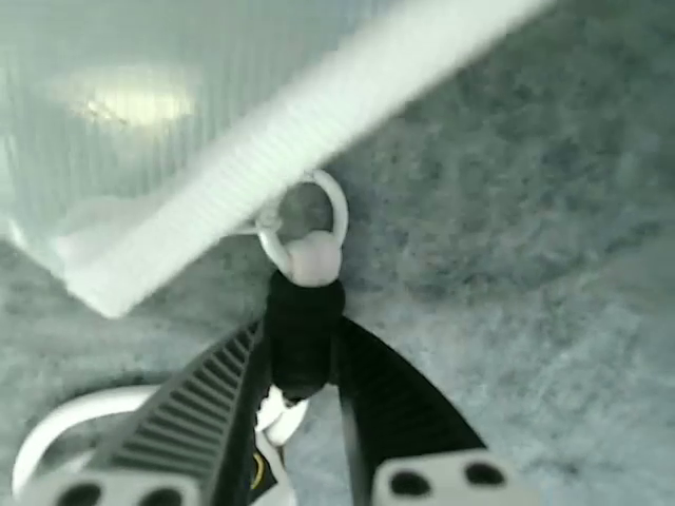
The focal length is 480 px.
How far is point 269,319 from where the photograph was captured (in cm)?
11.5

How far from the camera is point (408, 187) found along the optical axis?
11.4cm

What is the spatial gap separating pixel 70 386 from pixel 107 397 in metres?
0.011

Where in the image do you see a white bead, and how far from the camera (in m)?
(313, 258), 0.110 m

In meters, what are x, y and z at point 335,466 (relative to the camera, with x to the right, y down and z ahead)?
(0.000, 0.068, 0.154)

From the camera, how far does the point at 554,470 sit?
0.166 m

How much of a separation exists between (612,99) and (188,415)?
11.5 cm

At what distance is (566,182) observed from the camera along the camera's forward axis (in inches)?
4.67

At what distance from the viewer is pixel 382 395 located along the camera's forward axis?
0.093 metres

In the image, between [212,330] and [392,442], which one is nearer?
[392,442]

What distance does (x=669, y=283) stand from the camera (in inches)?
5.38

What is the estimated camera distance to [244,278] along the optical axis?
12.0 centimetres

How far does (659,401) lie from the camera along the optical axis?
0.158 meters

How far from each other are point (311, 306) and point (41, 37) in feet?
0.254

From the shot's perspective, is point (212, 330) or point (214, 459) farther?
point (212, 330)

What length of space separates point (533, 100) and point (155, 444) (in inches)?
4.12

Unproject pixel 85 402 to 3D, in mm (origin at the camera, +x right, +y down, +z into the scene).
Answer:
(-67, 40, 129)
